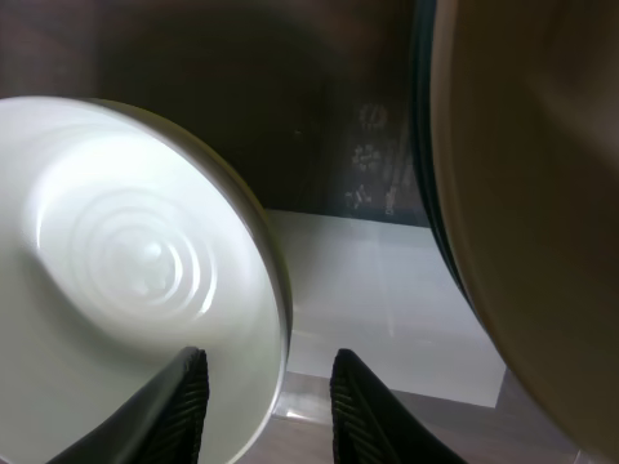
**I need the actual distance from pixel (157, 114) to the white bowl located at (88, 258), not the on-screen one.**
6.4cm

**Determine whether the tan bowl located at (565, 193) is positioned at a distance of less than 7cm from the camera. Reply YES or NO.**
NO

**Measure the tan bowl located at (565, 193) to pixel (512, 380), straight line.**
Best guess: 7.9cm.

